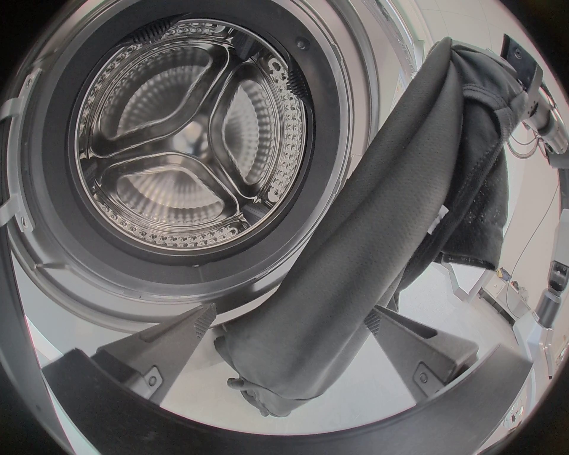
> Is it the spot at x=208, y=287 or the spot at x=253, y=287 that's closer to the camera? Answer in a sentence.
The spot at x=208, y=287 and the spot at x=253, y=287 differ in depth, and the closer of them is the spot at x=208, y=287.
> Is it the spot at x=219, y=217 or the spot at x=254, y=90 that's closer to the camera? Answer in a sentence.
The spot at x=219, y=217 and the spot at x=254, y=90 differ in depth, and the closer of them is the spot at x=254, y=90.
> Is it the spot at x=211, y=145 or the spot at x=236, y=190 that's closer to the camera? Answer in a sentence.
The spot at x=211, y=145 and the spot at x=236, y=190 differ in depth, and the closer of them is the spot at x=211, y=145.
